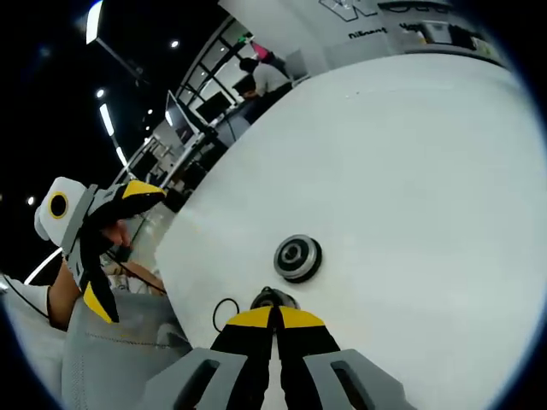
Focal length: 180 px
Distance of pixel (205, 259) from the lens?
27.1 centimetres.
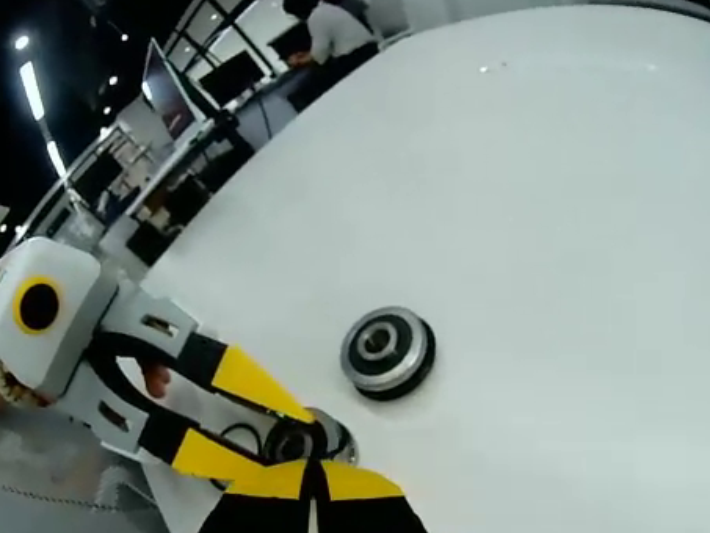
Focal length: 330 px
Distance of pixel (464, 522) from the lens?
8.9 centimetres.
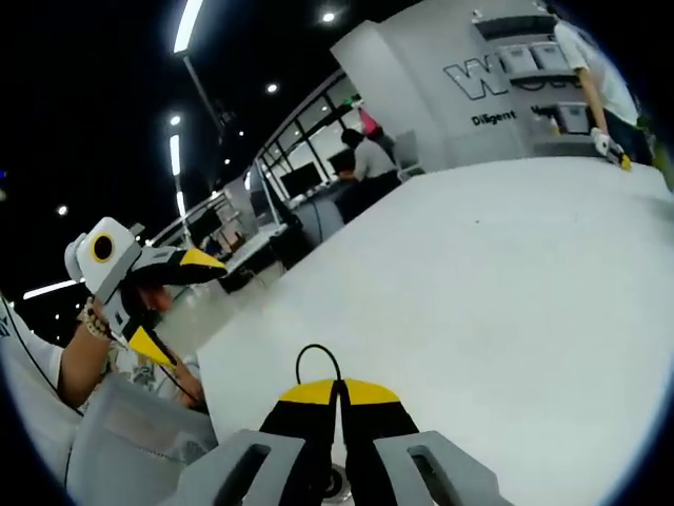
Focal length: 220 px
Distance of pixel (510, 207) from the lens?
36.9 centimetres.
